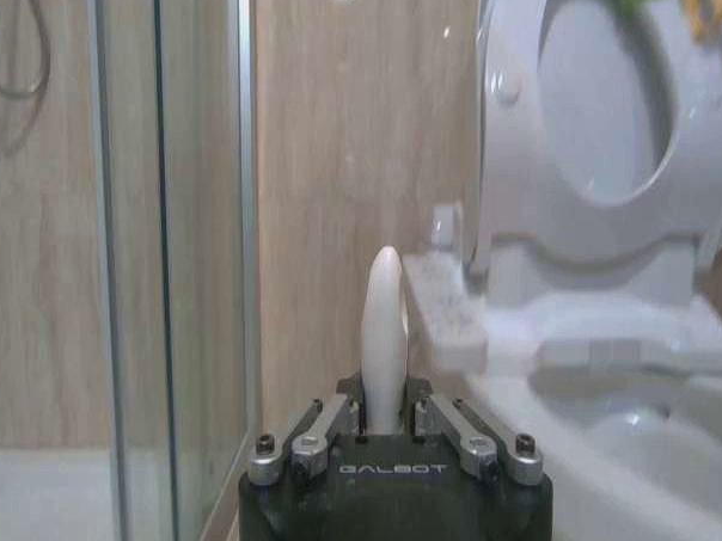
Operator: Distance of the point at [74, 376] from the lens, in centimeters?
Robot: 88
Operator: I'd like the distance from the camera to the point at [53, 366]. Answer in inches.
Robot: 35
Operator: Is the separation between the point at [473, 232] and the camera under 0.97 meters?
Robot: yep
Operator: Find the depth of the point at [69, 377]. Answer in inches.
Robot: 35
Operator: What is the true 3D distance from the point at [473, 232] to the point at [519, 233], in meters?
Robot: 0.06
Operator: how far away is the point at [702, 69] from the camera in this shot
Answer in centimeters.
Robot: 56
